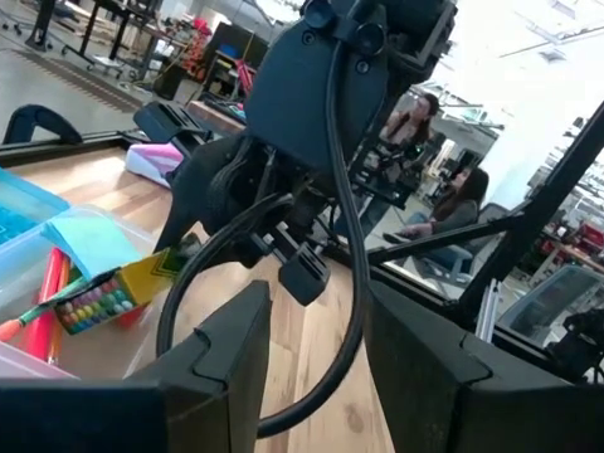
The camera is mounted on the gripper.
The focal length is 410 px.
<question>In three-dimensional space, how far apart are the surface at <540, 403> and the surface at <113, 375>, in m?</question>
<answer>approx 0.302 m</answer>
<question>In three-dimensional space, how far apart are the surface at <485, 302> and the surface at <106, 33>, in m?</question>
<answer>approx 5.119 m</answer>
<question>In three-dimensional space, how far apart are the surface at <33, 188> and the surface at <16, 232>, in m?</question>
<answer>approx 0.062 m</answer>
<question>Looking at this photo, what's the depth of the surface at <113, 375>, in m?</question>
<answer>It's 0.285 m away.</answer>
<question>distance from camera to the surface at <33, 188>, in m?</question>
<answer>Around 0.412 m.</answer>
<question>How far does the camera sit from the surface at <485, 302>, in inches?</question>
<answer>29.3 in or so.</answer>
